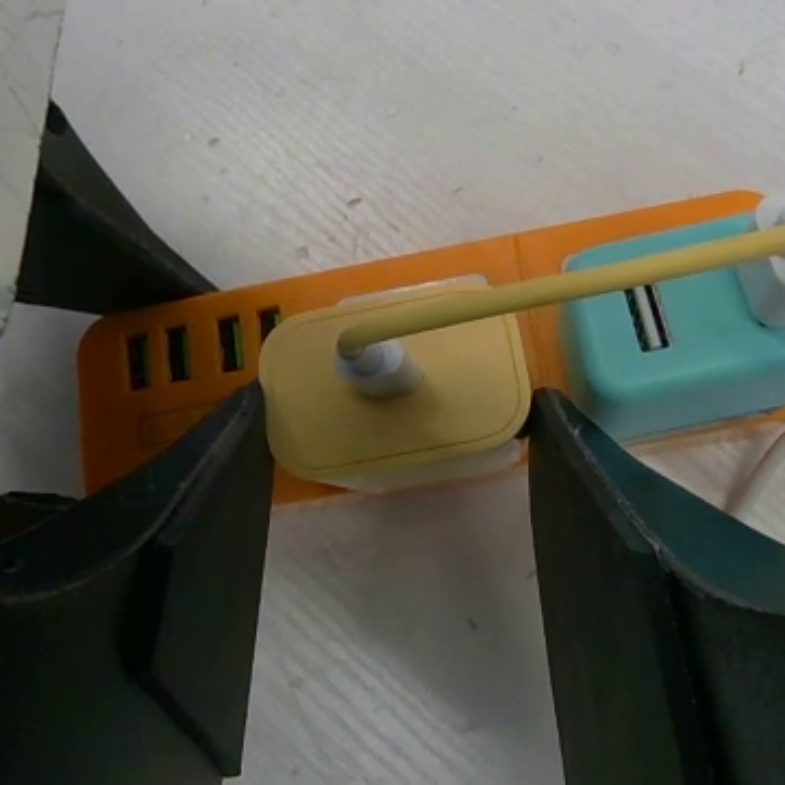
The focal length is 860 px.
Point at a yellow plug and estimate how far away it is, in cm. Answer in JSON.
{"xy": [446, 429], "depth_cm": 13.2}
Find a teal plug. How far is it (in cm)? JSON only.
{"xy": [668, 357], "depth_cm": 12.8}
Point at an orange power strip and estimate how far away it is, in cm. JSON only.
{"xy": [157, 368], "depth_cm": 19.2}
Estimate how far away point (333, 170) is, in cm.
22.8
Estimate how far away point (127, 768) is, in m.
0.071
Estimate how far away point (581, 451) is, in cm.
11.1
